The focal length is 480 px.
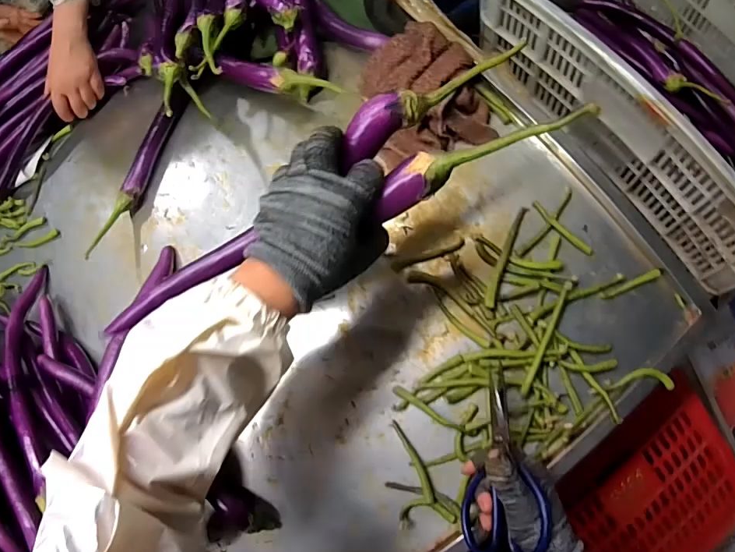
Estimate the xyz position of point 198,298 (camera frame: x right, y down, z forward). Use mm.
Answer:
(-118, 15, 319)

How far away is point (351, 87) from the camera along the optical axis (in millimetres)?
556

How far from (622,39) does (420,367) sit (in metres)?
0.71

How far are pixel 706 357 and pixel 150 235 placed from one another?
1.14 meters

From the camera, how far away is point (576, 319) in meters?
0.46

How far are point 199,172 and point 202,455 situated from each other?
1.258ft

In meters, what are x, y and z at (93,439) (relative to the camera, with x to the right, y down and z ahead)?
(-0.192, 0.110, 0.279)

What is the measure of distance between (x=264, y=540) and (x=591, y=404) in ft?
1.22

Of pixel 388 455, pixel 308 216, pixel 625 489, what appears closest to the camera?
pixel 308 216

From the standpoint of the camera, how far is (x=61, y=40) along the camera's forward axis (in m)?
0.53

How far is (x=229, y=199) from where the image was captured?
55.3 cm

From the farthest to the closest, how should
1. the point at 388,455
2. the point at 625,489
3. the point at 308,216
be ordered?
the point at 625,489 → the point at 388,455 → the point at 308,216

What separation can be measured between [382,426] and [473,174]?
28.9 centimetres

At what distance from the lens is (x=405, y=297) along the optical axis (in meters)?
0.49

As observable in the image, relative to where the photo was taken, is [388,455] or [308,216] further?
[388,455]

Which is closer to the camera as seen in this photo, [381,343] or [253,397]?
[253,397]

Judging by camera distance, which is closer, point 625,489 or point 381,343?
point 381,343

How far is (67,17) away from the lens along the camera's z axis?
0.52m

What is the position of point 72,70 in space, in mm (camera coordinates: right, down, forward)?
(-427, -297, 547)

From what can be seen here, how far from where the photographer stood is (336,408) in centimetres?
47.7

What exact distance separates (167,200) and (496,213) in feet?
1.31

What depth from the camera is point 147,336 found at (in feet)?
0.99

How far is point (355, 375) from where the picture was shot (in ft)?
1.59
